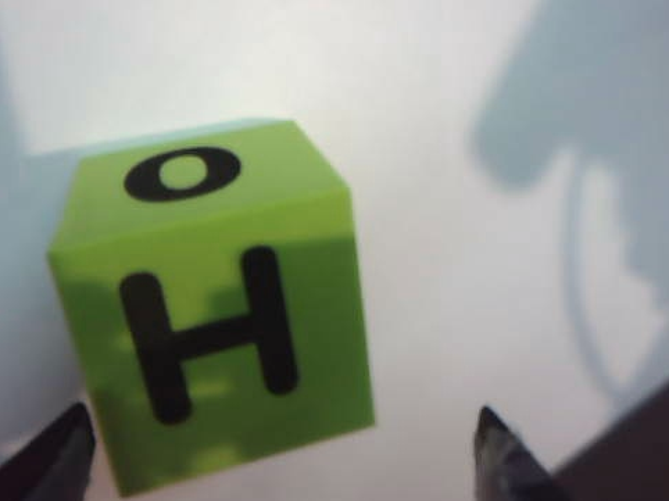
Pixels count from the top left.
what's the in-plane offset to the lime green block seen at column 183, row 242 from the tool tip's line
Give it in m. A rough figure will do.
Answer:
left: 0.02, up: 0.02
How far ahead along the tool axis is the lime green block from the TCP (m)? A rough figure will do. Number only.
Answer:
0.02
